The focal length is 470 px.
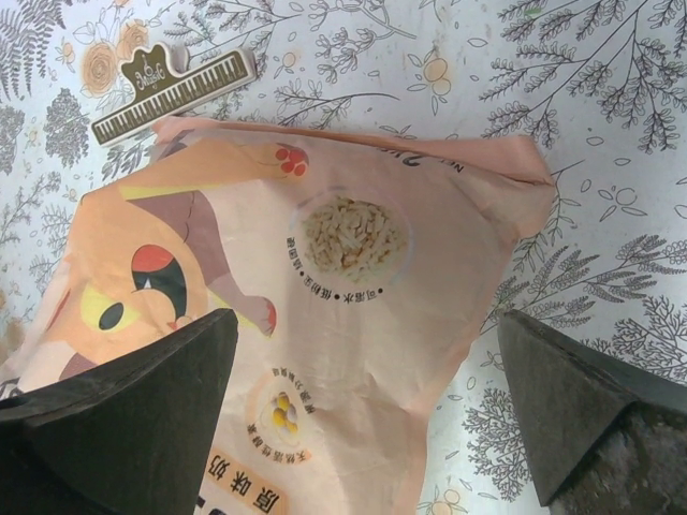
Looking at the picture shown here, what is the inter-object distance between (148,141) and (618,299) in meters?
0.318

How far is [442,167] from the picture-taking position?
19.8cm

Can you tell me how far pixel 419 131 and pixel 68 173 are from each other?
29.9cm

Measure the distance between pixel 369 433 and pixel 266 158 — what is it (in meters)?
0.121

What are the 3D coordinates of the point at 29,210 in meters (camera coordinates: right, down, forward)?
(-0.272, -0.040, 0.415)

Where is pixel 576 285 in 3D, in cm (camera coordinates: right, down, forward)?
(11.1, 1.3, 21.3)

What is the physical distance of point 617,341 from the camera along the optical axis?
0.205m

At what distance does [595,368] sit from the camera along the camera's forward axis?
0.090 meters

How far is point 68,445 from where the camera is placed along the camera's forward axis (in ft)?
0.230

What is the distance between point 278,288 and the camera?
18.5 centimetres

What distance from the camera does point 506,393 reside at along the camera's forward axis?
0.230 m

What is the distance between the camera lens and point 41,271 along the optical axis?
0.411 metres

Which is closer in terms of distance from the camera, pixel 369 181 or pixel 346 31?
pixel 369 181

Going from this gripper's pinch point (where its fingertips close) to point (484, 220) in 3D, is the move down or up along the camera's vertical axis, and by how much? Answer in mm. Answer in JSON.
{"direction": "up", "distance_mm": 36}

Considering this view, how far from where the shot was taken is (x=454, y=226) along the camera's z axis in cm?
18.9

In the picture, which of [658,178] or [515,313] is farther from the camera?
[658,178]

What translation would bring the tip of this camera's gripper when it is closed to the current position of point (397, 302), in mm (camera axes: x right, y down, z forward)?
(14, -2, 34)

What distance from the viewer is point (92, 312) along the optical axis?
0.640 ft

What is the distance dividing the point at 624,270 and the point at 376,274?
4.60 inches

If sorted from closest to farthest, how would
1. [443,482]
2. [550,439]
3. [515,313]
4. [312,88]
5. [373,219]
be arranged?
[550,439]
[515,313]
[373,219]
[443,482]
[312,88]

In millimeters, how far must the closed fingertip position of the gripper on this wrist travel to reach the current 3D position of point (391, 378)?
47

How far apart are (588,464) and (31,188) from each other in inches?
18.30

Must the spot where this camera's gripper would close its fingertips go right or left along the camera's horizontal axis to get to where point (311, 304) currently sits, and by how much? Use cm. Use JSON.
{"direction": "left", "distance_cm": 2.0}

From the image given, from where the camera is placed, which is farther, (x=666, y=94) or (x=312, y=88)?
(x=312, y=88)

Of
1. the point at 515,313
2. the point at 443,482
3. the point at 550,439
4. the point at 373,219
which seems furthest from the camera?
the point at 443,482

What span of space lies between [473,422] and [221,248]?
0.155m

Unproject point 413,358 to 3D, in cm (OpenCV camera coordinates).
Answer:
(2.9, 4.1, 18.6)
